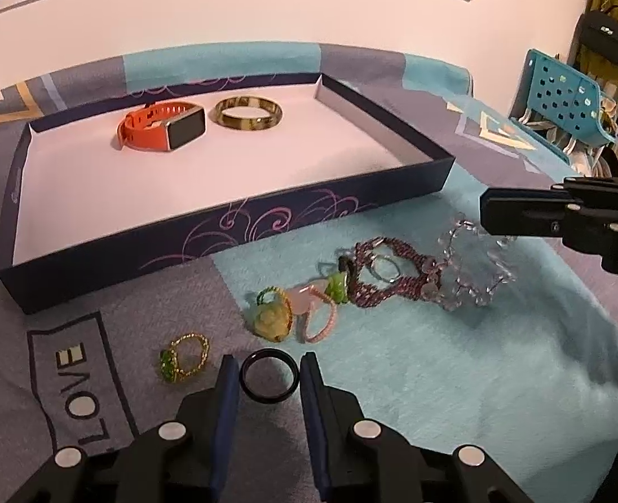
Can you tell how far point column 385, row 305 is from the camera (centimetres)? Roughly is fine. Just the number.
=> 17
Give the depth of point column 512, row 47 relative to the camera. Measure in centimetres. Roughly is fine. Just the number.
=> 63
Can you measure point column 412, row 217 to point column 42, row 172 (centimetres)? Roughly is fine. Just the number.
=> 27
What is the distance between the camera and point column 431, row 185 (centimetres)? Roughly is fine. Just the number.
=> 25
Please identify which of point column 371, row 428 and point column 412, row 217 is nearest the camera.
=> point column 371, row 428
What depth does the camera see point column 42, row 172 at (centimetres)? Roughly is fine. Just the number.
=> 20
